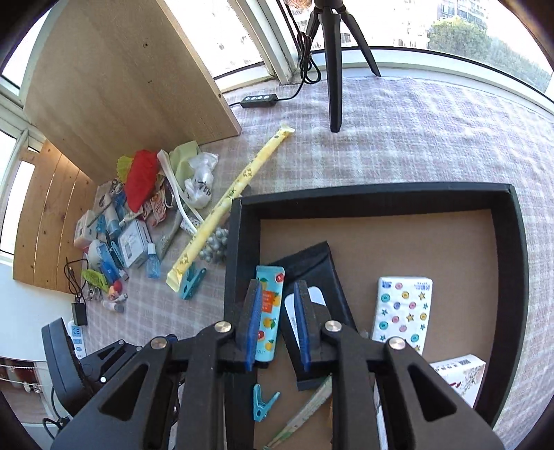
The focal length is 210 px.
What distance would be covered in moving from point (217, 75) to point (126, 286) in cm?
44.0

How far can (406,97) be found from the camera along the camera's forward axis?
220mm

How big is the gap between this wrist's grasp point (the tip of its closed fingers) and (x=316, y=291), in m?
0.074

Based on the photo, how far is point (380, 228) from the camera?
0.197 m

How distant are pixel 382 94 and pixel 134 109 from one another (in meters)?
0.379

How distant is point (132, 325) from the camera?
0.287 meters

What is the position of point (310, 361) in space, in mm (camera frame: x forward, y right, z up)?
(65, 11, -46)

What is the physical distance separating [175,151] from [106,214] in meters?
0.214

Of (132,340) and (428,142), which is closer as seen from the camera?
(428,142)

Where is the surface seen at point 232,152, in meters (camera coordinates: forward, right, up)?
(0.292, -0.066, 0.114)

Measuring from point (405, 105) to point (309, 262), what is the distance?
251 mm

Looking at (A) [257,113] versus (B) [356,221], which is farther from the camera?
(A) [257,113]

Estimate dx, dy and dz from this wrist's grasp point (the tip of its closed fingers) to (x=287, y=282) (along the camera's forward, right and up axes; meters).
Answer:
(0.075, 0.008, -0.014)

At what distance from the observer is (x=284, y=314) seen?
0.195 metres

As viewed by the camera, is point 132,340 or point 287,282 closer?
point 287,282

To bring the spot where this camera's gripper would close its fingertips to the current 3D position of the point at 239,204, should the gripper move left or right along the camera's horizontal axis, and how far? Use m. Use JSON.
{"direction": "left", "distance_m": 0.038}

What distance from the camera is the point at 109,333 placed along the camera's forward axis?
1.014 feet

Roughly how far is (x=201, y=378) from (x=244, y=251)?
0.158 meters

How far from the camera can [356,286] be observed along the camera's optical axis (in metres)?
0.192

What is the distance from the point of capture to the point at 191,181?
0.265 meters

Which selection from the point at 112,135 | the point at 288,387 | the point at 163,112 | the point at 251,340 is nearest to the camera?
the point at 251,340

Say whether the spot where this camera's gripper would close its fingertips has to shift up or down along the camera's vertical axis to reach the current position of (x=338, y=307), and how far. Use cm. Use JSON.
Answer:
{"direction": "down", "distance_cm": 3.3}

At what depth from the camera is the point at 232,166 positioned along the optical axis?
28.4 cm

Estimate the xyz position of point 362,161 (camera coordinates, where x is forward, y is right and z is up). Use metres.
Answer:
(0.222, 0.097, 0.080)

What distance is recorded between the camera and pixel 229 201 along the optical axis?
0.222 meters

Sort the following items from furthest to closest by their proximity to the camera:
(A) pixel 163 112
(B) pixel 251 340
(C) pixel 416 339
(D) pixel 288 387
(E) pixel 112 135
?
1. (E) pixel 112 135
2. (A) pixel 163 112
3. (D) pixel 288 387
4. (C) pixel 416 339
5. (B) pixel 251 340

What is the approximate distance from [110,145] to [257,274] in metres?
0.412
